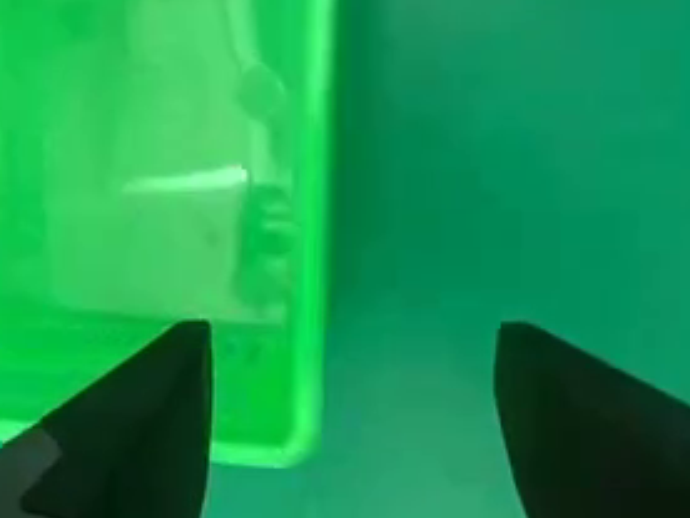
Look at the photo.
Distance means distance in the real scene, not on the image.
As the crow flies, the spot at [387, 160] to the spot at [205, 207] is 4.9cm.
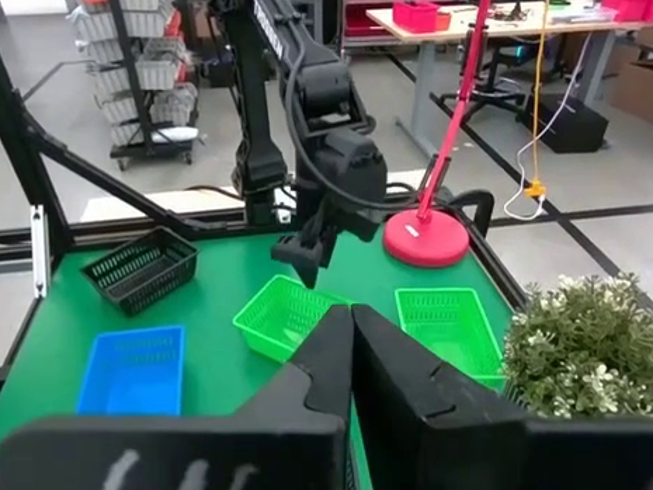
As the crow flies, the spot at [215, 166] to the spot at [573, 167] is 217.4cm.
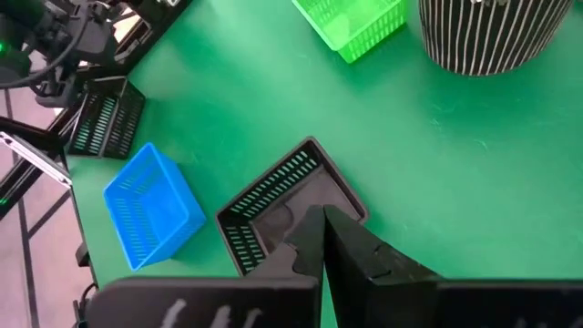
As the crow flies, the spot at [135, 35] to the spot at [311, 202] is 54.2cm.
